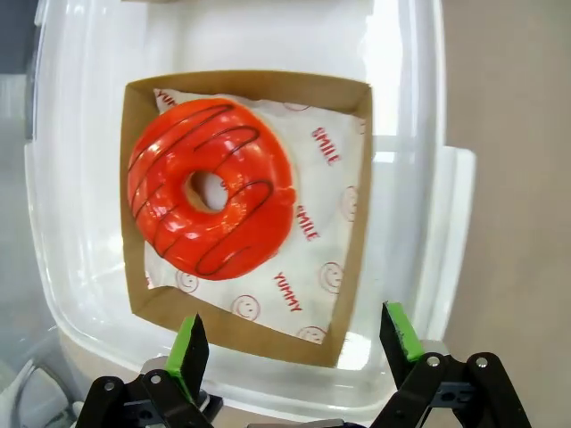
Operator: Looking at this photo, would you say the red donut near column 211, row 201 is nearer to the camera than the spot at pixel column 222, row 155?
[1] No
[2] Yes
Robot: 1
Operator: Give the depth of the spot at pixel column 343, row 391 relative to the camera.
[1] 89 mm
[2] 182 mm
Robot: 2
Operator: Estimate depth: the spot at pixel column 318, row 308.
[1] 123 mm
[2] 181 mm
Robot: 2
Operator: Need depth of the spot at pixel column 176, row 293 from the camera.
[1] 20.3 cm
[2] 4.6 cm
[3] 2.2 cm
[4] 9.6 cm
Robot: 1
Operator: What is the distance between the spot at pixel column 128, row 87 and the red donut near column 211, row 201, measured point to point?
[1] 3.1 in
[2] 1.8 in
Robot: 1
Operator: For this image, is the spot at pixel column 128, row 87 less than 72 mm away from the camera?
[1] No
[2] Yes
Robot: 1
